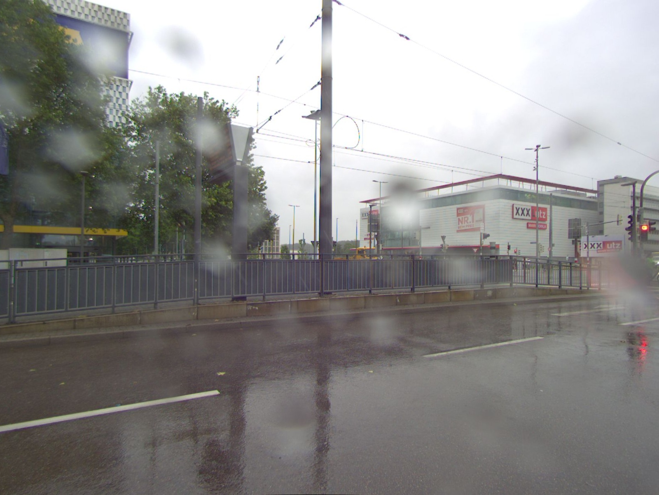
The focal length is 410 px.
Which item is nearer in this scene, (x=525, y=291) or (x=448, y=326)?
(x=448, y=326)

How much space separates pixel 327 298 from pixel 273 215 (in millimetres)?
51982

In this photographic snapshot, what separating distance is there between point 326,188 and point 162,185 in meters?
29.6

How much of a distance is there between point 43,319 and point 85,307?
672 millimetres

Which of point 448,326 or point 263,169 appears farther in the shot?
point 263,169

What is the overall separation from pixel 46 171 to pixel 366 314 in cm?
3355

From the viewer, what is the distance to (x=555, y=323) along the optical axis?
14.5 m

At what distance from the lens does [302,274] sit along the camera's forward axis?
906 cm

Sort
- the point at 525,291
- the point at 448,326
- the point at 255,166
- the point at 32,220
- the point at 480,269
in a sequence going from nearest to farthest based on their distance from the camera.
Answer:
the point at 448,326 < the point at 480,269 < the point at 525,291 < the point at 255,166 < the point at 32,220

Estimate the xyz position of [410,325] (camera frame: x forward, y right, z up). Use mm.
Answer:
(10644, 2096, -1945)

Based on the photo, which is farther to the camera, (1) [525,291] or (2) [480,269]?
(1) [525,291]

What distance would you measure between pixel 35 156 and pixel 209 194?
596 inches

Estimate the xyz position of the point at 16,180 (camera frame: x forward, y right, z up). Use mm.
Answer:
(30764, -24372, 4997)

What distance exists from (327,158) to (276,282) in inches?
128

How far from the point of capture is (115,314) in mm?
6810

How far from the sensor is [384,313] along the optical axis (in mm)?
9503

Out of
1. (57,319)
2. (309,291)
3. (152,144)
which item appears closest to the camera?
(57,319)

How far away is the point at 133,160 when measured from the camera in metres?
35.0

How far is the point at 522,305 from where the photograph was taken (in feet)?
43.9

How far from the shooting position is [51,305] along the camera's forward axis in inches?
252

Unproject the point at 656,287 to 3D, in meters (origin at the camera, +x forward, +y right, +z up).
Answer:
(18.13, 14.18, -1.67)

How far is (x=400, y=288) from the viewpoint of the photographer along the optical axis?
35.0 feet

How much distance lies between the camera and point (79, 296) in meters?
6.62
